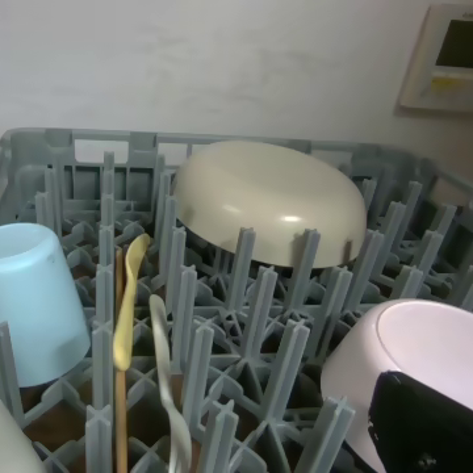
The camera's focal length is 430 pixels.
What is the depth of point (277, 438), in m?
0.251
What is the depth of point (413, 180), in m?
0.505
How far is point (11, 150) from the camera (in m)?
0.455
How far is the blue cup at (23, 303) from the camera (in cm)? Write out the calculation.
Physical span ≈ 9.9 cm
Edge pixels: (4, 226), (43, 382)
Span in pixels = sqrt((43 - 4)^2 + (382 - 226)^2) = 161 px
Depth = focal length * physical span / span in pixels = 430 * 9.9 / 161 = 26.4 cm
